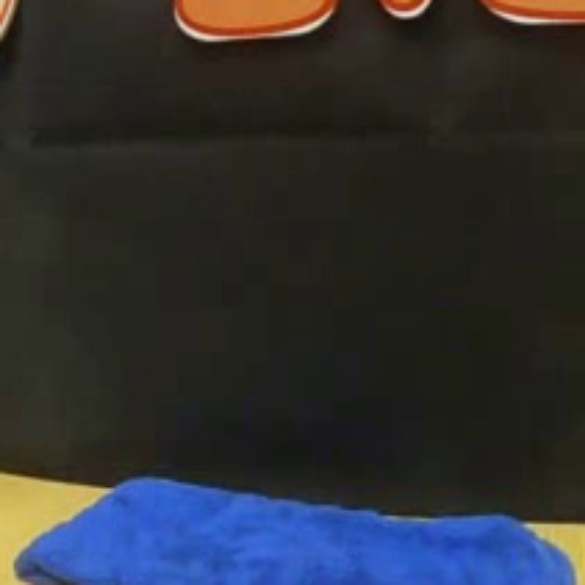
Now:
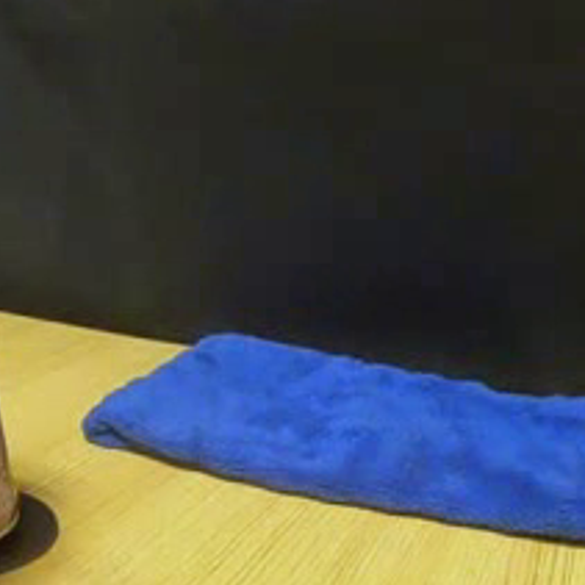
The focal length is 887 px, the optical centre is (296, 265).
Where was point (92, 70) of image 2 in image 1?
[3, 236]
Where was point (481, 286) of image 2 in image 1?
[367, 421]
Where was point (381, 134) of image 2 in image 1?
[265, 289]
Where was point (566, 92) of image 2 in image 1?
[429, 242]
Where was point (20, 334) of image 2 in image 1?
out of view
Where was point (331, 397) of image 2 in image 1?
[237, 532]
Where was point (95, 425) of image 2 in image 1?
[25, 565]
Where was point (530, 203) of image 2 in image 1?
[405, 344]
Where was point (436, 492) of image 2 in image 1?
out of view
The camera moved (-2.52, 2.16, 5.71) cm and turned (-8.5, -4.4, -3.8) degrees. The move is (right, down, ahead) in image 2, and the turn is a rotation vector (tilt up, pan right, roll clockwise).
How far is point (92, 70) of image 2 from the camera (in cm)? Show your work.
In image 1: (3, 236)
Lens distortion: too large to triangulate
Depth by eye ≈ 62.6 cm
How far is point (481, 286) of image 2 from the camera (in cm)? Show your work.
In image 1: (367, 421)
Lens distortion: too large to triangulate
Depth by eye ≈ 54.8 cm
